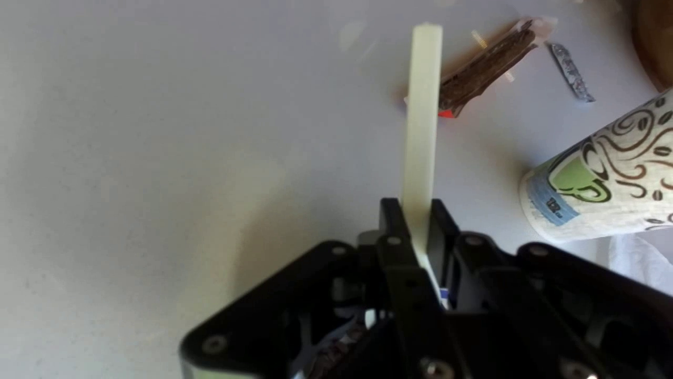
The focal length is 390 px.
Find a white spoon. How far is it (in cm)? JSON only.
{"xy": [424, 100], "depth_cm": 14.8}
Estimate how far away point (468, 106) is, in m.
0.300
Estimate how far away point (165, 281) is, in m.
0.156
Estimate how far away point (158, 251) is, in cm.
15.9
